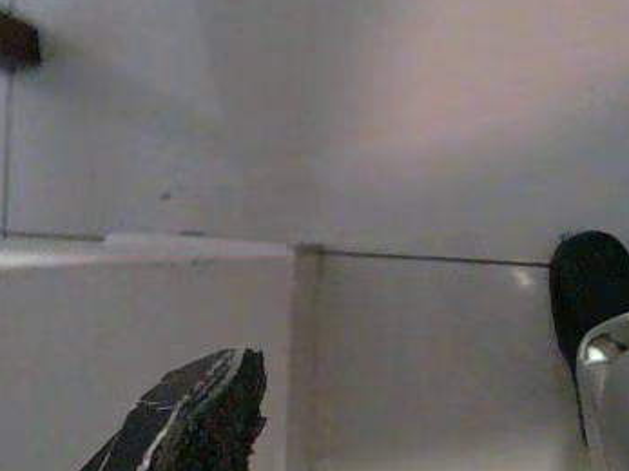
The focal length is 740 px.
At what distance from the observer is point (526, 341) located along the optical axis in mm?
621

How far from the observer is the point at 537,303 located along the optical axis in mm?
620

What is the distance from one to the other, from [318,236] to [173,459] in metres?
0.575

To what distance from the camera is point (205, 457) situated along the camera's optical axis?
0.306 ft

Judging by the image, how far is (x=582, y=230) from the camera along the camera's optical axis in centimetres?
61.1

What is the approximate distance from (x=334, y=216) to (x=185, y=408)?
564mm

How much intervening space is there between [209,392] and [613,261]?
1.765 ft

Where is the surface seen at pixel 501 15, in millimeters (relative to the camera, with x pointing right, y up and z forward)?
(158, 186, 619)

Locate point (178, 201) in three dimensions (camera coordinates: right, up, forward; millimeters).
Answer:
(-124, 30, 684)

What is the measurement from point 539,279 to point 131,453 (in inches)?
22.70

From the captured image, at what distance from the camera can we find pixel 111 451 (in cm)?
8.5

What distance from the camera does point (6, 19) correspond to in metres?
0.640

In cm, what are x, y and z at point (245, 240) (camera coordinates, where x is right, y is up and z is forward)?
(-6.1, -0.4, 66.7)

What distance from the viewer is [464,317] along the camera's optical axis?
0.632 meters

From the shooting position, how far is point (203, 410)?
0.093 meters

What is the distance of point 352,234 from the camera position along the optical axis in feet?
2.134
